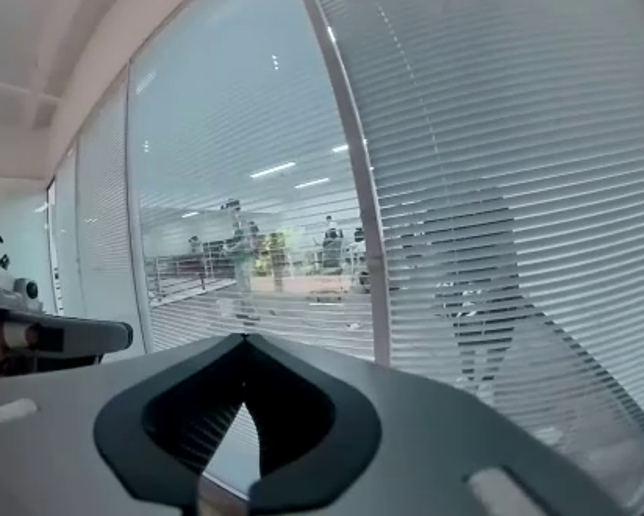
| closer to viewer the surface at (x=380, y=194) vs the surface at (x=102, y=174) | The surface at (x=380, y=194) |
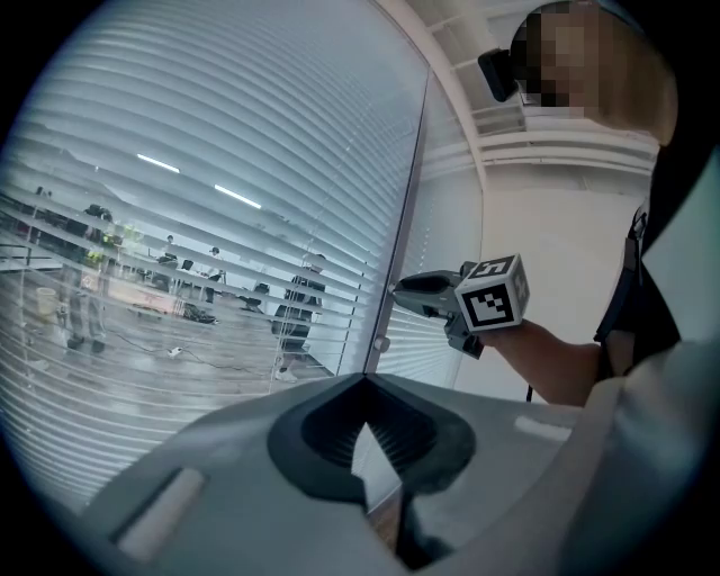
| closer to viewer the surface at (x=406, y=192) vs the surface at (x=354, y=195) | The surface at (x=354, y=195) |
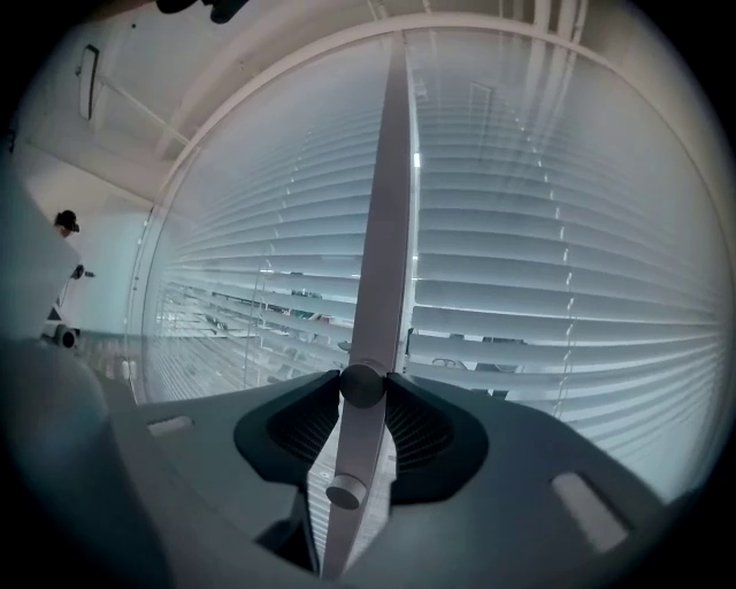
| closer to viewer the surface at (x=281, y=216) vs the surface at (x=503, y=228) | The surface at (x=503, y=228) |
